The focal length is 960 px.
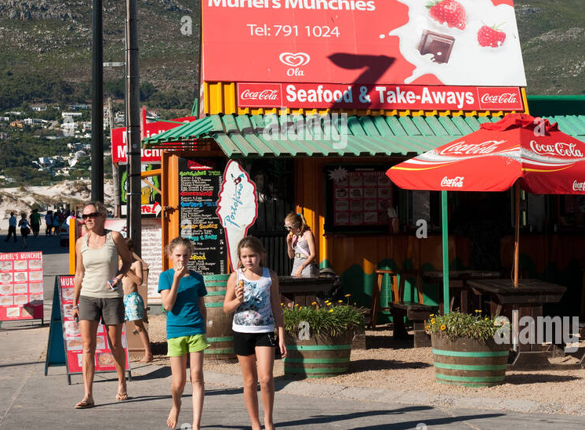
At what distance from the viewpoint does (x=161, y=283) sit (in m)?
7.70

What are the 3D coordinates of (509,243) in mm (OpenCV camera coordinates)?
(3394, 440, 14954)

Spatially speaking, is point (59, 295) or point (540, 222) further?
point (540, 222)

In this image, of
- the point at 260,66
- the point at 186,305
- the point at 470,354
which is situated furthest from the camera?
the point at 260,66

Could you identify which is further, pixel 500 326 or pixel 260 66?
pixel 260 66

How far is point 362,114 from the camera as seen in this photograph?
15.0 m

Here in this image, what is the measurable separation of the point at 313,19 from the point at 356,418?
29.4 ft

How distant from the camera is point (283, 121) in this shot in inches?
575

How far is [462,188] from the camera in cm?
1044

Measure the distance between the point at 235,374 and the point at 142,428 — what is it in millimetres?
2690

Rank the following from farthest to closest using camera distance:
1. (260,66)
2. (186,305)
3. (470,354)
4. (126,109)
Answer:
(260,66) > (126,109) > (470,354) > (186,305)

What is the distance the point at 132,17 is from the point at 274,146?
9.42 ft

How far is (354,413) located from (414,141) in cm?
628

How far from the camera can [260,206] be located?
15.0 meters

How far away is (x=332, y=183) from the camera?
14559 mm

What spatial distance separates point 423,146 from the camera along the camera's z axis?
1379 cm

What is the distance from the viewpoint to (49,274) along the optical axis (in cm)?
2746

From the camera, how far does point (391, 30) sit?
1590 centimetres

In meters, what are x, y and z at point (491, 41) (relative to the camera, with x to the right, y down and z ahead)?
(3.38, -2.94, 16.06)

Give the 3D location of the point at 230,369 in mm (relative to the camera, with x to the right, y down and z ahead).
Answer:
(-696, 1746, 10938)

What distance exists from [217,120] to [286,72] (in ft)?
5.08

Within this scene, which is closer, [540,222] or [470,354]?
[470,354]

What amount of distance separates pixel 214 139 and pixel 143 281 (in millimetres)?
3453
